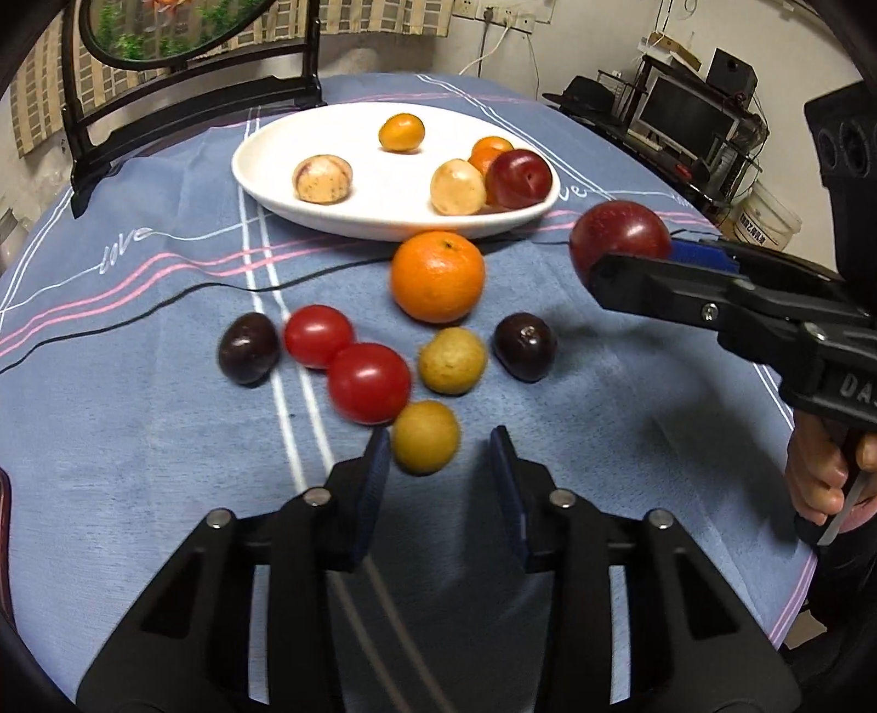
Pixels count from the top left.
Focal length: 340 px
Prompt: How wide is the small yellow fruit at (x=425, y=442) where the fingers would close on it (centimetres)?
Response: 2.4cm.

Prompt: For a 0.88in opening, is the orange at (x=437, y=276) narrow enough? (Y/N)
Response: N.

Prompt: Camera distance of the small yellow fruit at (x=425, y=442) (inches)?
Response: 4.3in.

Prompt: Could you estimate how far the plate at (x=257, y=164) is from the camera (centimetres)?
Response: 20.0cm.

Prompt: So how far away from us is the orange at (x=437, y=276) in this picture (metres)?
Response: 0.141m.

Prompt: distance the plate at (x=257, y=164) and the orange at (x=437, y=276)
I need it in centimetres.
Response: 18.3cm.

